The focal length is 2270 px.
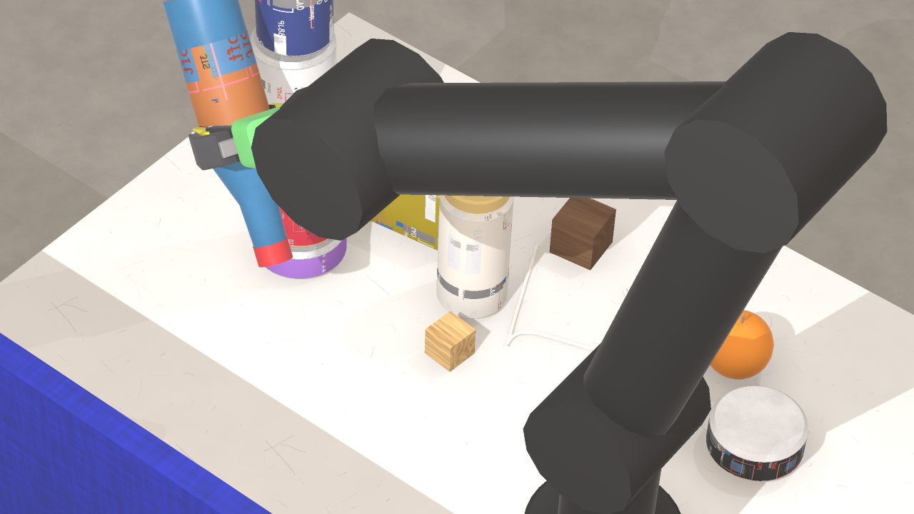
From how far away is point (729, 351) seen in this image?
1.98m

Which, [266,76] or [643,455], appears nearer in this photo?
[643,455]

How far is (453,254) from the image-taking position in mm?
2004

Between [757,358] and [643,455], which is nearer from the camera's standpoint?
[643,455]

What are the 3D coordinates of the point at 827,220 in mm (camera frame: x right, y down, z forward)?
(528, -52, 3233)

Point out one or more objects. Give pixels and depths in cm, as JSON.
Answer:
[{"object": "block", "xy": [583, 231], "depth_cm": 208.2}, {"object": "bottle", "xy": [228, 101], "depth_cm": 183.1}]

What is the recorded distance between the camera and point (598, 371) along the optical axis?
1.69 metres

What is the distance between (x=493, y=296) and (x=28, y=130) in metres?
1.45

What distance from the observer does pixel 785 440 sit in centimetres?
192.8

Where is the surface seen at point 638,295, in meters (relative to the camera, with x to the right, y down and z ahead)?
(0.129, 0.028, 1.609)

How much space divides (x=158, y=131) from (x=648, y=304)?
72.01 inches

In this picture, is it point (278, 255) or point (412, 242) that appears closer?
point (278, 255)

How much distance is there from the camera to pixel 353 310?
206.5cm

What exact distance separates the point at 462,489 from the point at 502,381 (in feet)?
0.42

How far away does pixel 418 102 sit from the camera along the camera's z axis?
1557 mm

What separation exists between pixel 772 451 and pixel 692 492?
77 millimetres

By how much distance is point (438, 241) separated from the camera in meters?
2.11

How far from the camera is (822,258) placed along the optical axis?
318.0 centimetres
